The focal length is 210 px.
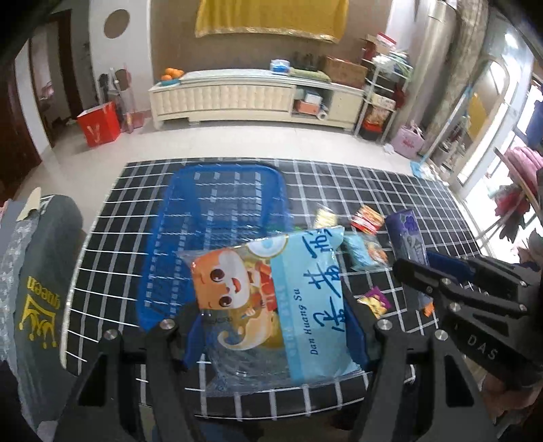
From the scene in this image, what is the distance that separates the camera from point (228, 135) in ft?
4.629

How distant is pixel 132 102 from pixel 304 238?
2268mm

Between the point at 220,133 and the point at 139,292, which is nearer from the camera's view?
the point at 139,292

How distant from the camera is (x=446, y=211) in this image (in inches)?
21.08

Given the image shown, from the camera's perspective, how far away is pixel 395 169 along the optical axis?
1441 mm

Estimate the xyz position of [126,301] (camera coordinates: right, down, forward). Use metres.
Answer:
(-0.264, 0.131, 0.286)

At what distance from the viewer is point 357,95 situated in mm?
1370

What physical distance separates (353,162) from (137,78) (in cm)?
206.3

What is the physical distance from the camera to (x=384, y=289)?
358 mm

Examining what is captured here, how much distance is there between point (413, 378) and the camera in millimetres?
242

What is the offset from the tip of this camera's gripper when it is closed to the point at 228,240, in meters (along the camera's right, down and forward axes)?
(-0.086, -0.011, 0.258)

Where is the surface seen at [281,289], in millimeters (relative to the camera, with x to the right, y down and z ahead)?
(3, 28, 92)

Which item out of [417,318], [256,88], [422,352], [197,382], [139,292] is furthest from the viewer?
[256,88]

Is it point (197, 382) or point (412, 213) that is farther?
point (197, 382)

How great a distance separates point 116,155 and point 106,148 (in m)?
0.279

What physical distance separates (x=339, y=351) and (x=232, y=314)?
0.053 metres

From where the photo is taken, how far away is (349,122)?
1.597 meters

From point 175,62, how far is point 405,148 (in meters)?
2.228

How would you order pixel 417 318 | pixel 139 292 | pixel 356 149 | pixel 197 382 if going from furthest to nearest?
pixel 356 149 > pixel 417 318 > pixel 197 382 > pixel 139 292

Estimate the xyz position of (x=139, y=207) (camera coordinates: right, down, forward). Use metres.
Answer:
(-0.314, -0.047, 0.410)

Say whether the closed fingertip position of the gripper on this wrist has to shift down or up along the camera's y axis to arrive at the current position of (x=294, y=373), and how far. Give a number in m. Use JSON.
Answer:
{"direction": "down", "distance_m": 0.033}

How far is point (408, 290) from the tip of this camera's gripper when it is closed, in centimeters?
11.0

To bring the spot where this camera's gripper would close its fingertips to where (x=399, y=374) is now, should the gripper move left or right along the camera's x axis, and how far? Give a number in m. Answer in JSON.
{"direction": "right", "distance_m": 0.041}

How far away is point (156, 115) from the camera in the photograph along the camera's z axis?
1339 millimetres

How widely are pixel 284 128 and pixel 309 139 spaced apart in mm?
227

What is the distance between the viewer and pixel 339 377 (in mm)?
79

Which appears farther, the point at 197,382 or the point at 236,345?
the point at 197,382
